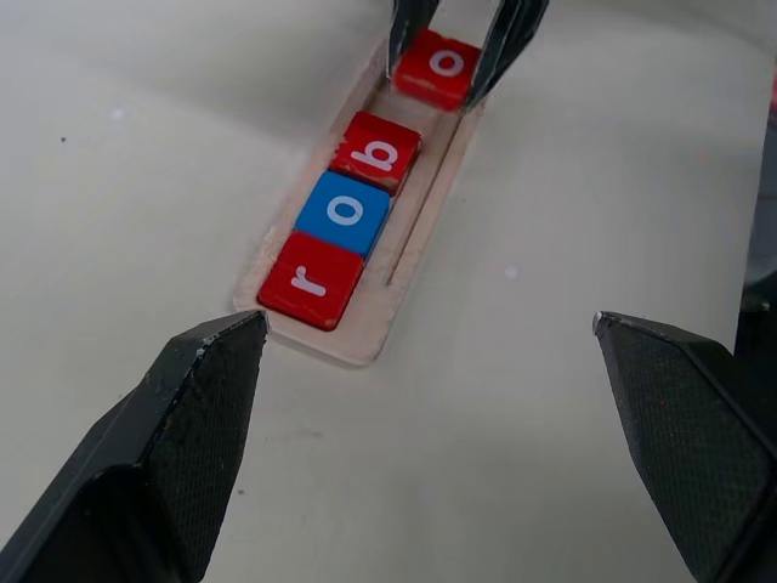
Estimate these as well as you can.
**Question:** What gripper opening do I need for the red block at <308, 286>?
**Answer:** I'd estimate 3.0cm.

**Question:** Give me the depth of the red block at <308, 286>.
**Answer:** It's roughly 17.2cm from the lens.

